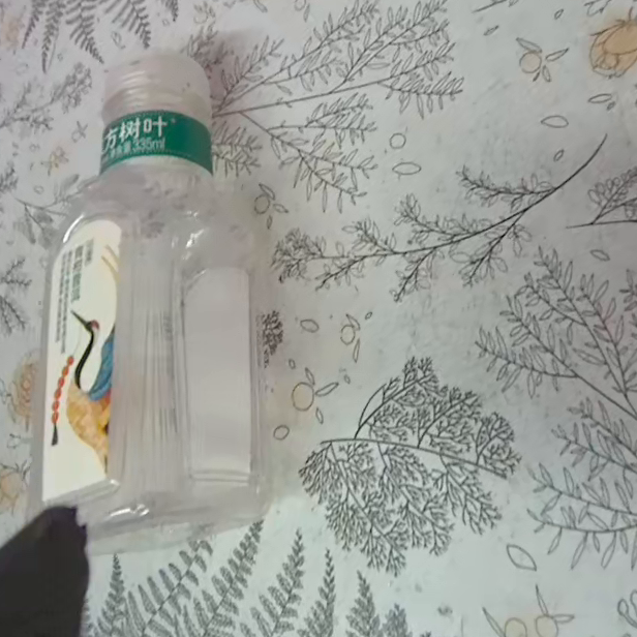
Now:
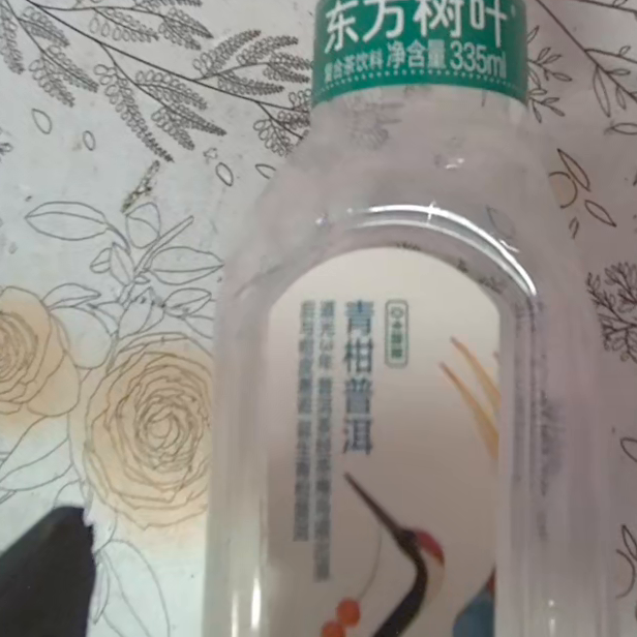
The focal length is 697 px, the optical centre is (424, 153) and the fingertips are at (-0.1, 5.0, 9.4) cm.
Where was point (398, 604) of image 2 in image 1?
[85, 350]
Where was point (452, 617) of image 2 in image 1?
[101, 349]
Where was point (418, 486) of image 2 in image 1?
[91, 305]
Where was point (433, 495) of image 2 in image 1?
[96, 306]
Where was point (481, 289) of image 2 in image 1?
[114, 223]
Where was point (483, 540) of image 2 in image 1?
[111, 317]
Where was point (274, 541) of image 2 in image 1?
[50, 346]
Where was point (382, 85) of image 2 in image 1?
[108, 168]
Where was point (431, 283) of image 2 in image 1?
[100, 228]
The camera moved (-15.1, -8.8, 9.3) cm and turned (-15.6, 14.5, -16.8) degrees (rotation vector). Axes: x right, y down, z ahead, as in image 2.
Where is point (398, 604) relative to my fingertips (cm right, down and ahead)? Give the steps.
Same point in image 1: (85, 350)
Lens distortion: small
Corrected for the turn = (85, 350) rotated by (15.6, -14.5, 16.8) degrees = (-180, 24)
Disparity in y = 24 - 604 = -580 px
Pixels from centre = 24 - 153 = -129 px
Depth = (focal length * move down - pixels from centre * move ahead) / disparity = (697 * (-8.8) - (-129) * 9.3) / (-580) = (-6133.6 - (-1199.7)) / (-580) = -4933.9 / (-580) = 8.5 cm
Right of the camera: about -0.3 cm
Down from the camera: about 5.2 cm
From the fingertips = (right, down, depth) - fingertips = (-0.3, 5.2, 8.5) - (-0.1, 5.0, 9.4) = (-0.2, 0.2, -0.9) cm
Between the fingers? yes
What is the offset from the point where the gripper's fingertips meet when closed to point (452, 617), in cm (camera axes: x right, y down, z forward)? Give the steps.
Same point in image 1: (101, 349)
Lens distortion: small
Corrected for the turn = (101, 349) rotated by (15.6, -14.5, 16.8) degrees = (-159, 28)
Disparity in x = -159 - 452 = -611 px
Pixels from centre = -159 - 424 = -583 px
Depth = (focal length * move right - pixels from centre * move ahead) / disparity = (697 * (-15.1) - (-583) * 9.3) / (-611) = (-10524.7 - (-5421.9)) / (-611) = -5102.8 / (-611) = 8.4 cm
Right of the camera: about 0.3 cm
Down from the camera: about 5.3 cm
From the fingertips = (right, down, depth) - fingertips = (0.3, 5.3, 8.4) - (-0.1, 5.0, 9.4) = (0.4, 0.3, -1.0) cm
Between the fingers? yes
